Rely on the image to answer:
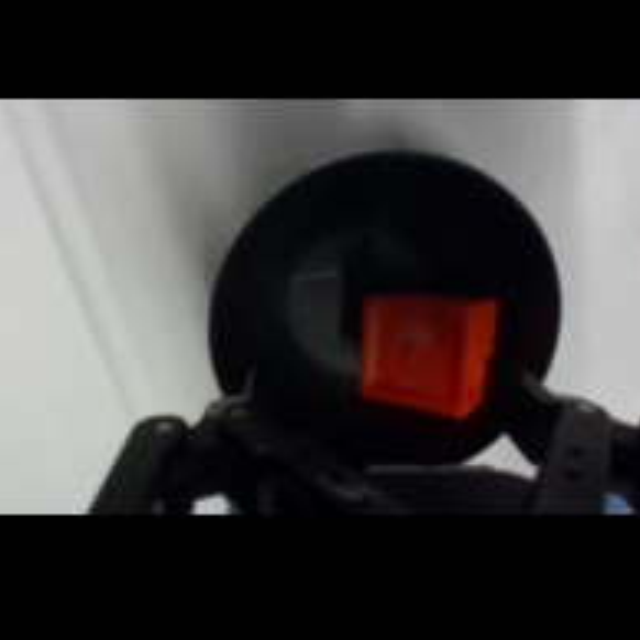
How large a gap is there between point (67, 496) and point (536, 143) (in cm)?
38.7

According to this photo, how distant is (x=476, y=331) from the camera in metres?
0.193

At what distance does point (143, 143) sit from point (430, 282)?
184 mm

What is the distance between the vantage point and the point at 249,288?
209mm

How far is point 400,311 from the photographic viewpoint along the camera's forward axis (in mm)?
199

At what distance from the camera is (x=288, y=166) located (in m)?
0.227

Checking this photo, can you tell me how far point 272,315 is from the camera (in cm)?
23.7

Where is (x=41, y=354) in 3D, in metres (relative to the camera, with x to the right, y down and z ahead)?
(-0.178, 0.022, 0.252)

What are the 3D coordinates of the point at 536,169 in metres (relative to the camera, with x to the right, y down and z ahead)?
(0.128, -0.089, 0.237)

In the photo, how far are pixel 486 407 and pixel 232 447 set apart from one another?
6.48 inches

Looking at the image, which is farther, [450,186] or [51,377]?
[51,377]

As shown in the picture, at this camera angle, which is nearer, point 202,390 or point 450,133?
point 450,133

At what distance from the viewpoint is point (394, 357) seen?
20.5 centimetres

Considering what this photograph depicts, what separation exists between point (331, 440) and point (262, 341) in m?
0.071

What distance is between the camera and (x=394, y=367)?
0.206m

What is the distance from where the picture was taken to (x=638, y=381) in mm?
285

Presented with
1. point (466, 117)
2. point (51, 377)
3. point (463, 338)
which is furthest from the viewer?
point (51, 377)

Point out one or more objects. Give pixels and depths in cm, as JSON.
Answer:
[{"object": "small bright red-orange cube", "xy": [423, 357], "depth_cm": 19.8}]
